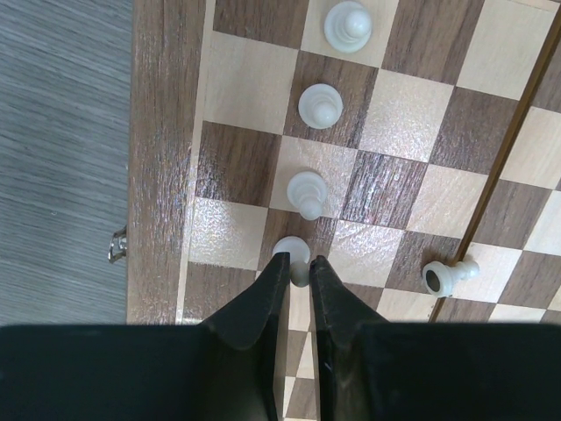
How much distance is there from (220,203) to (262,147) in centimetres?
2.9

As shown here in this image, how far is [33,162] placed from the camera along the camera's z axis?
17.2 cm

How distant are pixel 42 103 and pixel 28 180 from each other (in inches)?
1.41

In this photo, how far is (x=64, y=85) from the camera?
160mm

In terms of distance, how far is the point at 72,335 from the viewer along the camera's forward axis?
0.034 metres

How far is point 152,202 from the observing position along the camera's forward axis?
15.5 cm

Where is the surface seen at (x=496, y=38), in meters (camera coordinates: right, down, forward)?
(0.078, -0.062, 0.131)

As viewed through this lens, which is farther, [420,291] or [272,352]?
[420,291]

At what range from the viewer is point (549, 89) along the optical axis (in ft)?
0.460

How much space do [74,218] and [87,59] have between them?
0.238 feet

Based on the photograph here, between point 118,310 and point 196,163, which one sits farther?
point 118,310

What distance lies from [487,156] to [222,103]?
10.7 cm

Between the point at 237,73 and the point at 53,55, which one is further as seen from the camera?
the point at 53,55

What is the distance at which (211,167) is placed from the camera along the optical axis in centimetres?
14.9

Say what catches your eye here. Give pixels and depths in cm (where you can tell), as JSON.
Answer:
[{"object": "white pawn", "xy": [288, 248]}, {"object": "board", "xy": [158, 131], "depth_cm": 14.3}]

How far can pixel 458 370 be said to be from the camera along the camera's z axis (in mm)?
30

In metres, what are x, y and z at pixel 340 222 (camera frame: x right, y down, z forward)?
(0.026, 0.005, 0.160)

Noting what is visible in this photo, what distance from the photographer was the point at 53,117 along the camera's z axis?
16.5 cm
